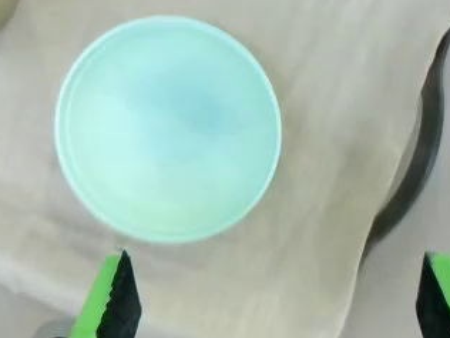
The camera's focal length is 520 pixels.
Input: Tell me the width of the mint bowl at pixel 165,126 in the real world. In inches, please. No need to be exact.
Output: About 4 in.
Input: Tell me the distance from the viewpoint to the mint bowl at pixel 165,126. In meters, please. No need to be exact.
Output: About 0.27 m.
